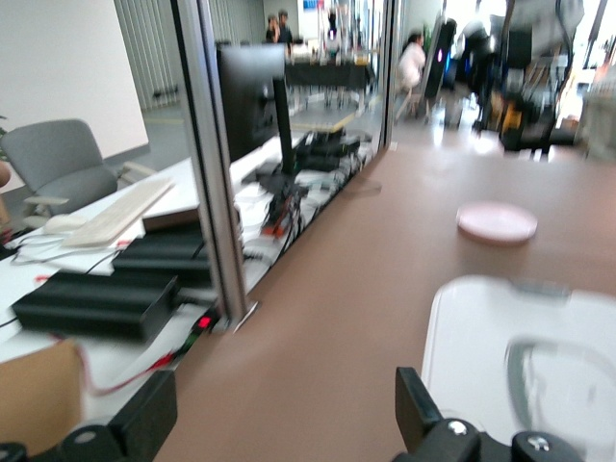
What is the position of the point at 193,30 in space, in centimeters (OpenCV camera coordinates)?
(-13.1, -22.9, 41.3)

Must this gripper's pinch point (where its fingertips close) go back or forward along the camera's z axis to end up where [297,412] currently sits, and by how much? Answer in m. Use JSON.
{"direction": "forward", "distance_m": 0.326}

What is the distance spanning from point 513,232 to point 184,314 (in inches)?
29.04

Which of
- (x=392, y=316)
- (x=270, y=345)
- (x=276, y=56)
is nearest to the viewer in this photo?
(x=270, y=345)

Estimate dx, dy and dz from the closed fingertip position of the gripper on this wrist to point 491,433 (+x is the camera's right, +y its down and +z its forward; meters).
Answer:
(0.150, 0.092, 0.123)

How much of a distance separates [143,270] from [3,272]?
370 millimetres

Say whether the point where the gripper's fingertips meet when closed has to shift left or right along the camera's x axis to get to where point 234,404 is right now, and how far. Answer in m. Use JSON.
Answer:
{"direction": "left", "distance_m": 0.094}

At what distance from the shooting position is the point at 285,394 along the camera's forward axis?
0.517 metres

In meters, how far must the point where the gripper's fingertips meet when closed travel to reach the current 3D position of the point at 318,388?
0.390

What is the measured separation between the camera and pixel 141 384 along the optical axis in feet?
1.751

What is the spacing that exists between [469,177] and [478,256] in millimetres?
547

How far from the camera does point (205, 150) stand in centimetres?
48.2

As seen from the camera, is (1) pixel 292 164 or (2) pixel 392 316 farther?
(1) pixel 292 164

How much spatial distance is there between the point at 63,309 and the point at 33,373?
14.3 centimetres

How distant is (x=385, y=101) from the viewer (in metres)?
1.509

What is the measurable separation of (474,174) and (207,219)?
3.489 ft

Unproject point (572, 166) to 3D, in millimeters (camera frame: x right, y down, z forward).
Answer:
(946, -251, 1339)

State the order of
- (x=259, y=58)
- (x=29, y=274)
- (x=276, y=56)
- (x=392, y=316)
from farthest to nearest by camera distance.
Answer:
(x=276, y=56) → (x=259, y=58) → (x=29, y=274) → (x=392, y=316)

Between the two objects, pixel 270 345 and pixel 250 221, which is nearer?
pixel 270 345

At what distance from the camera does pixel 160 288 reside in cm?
66.5

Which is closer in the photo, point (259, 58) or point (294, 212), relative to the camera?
point (294, 212)

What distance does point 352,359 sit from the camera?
22.26 inches

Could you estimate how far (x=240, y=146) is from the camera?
108.4 centimetres

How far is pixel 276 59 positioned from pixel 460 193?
751 mm

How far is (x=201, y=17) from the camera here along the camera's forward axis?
42.1 centimetres

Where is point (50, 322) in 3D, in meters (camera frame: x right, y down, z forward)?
(-0.442, 0.149, 0.627)

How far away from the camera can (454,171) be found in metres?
1.326
